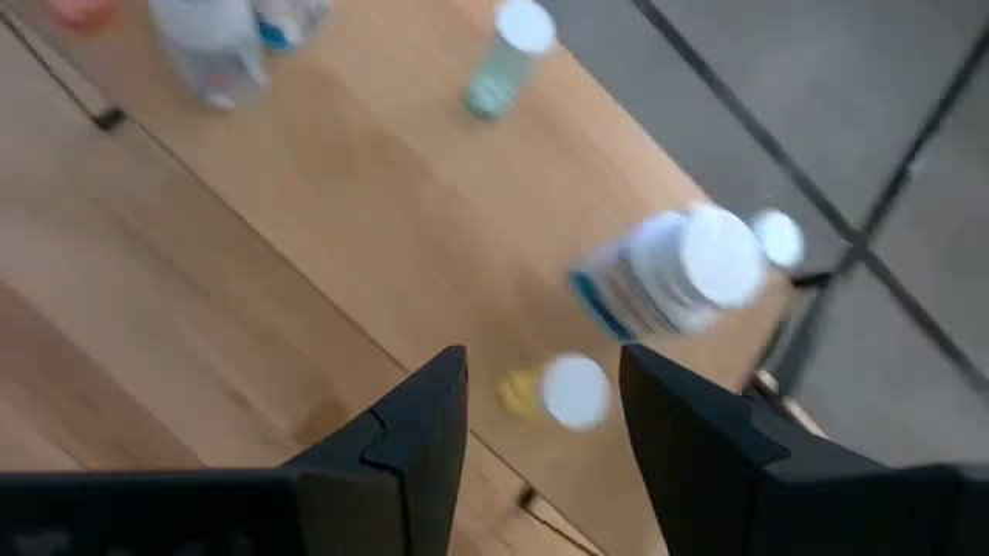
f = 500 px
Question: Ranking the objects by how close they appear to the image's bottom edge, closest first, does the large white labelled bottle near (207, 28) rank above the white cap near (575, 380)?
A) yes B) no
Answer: B

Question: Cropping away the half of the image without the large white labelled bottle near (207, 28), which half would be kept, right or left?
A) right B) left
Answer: B

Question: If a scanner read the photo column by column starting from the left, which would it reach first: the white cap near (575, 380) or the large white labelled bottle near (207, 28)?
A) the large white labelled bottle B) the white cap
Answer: A

